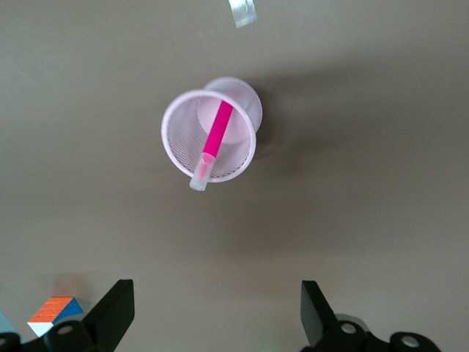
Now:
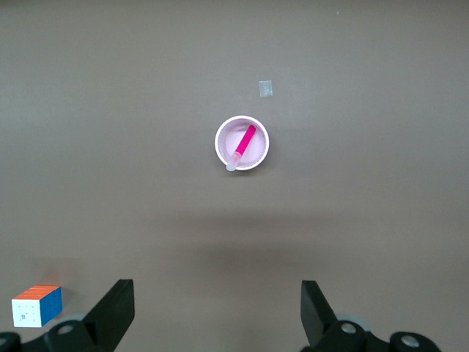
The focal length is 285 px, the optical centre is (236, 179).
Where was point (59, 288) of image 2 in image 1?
[74, 299]
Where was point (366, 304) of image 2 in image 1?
[437, 297]
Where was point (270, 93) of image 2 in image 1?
[253, 16]
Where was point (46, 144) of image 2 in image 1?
out of view
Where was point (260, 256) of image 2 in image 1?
[283, 255]
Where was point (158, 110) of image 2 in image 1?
[87, 86]
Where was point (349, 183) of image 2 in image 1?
[411, 147]
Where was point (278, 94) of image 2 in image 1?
[267, 13]
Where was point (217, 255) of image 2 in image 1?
[227, 258]
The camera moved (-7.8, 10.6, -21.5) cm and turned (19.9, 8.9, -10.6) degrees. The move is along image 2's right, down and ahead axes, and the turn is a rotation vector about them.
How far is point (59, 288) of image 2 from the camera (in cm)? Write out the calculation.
Same point in image 1: (74, 299)
Lens distortion: small
Without the rotation = (74, 299) rotated by (-19.9, -8.9, 10.6) degrees = (-83, 417)
Parallax in x = -83 - 59 = -142 px
Pixels from centre = -83 - 236 = -319 px
Depth = (focal length · move right - pixels from centre · move ahead) / parallax = (285 · (-7.8) - (-319) · (-21.5)) / (-142) = (-2223 - 6858.5) / (-142) = -9081.5 / (-142) = 64.0 cm
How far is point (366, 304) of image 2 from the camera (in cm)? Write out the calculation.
Same point in image 1: (437, 297)
Lens distortion: small
Without the rotation = (437, 297) rotated by (-19.9, -8.9, 10.6) degrees = (380, 459)
Parallax in y = 459 - 304 = 155 px
Pixels from centre = 459 - 179 = 280 px
Depth = (focal length · move down - pixels from centre · move ahead) / parallax = (285 · 10.6 - 280 · (-21.5)) / 155 = (3021 - (-6020)) / 155 = 9041 / 155 = 58.3 cm
